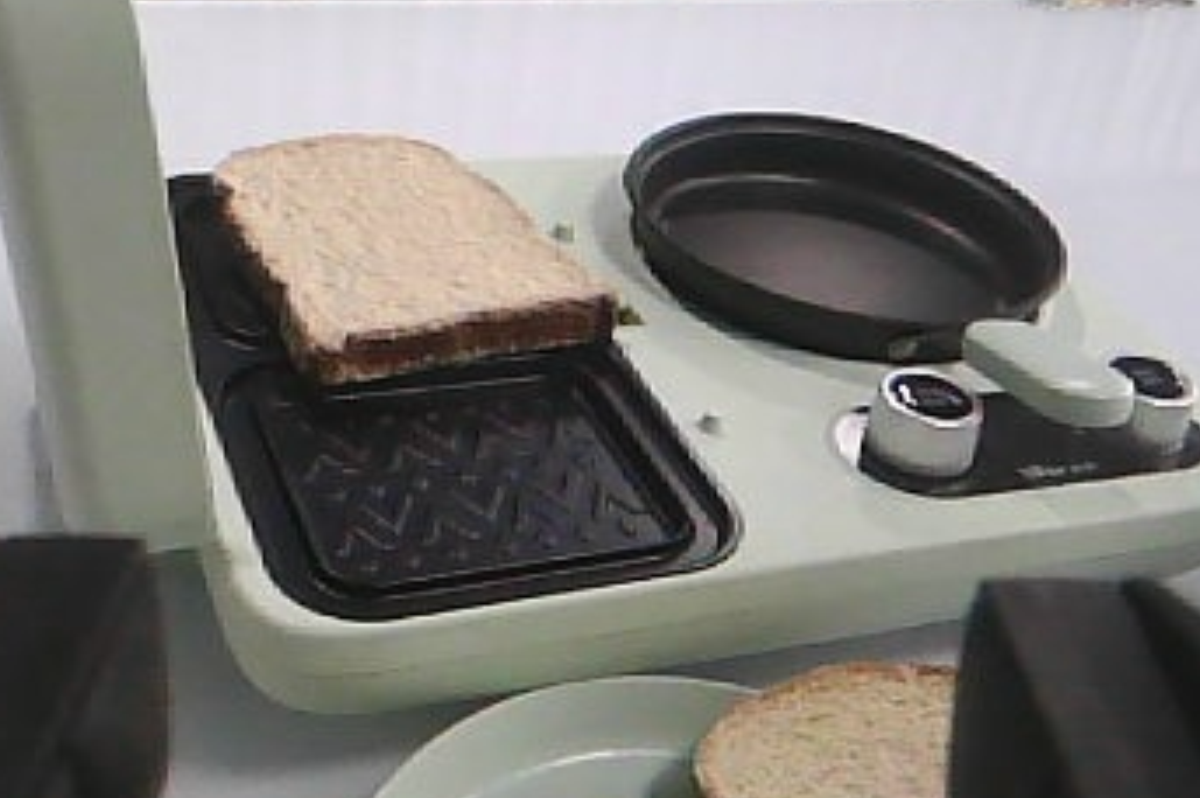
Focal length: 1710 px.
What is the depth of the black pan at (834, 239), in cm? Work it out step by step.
Real span ≈ 15.8 cm
Edge pixels: (625, 184), (1052, 291)
Apparent span = √((1052 − 625)² + (291 − 184)²) = 440 px
Distance = focal length × real span / apparent span = 1710 × 15.8 / 440 = 61.4 cm
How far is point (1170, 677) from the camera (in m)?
0.097
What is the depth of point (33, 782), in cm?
7.8
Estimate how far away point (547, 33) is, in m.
0.971
